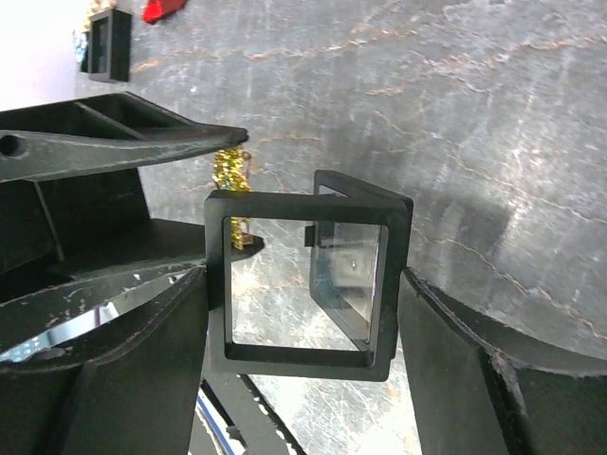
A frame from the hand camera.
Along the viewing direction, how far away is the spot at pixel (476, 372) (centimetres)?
It's about 7.6 centimetres away.
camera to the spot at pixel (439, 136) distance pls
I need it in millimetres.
173 millimetres or so.
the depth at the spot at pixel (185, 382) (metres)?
Looks like 0.109 metres.
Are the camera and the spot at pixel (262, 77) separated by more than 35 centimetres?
no
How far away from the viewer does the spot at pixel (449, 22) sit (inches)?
Depth: 6.6 inches.
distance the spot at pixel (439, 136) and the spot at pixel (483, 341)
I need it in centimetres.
Somewhere around 11.4 centimetres.
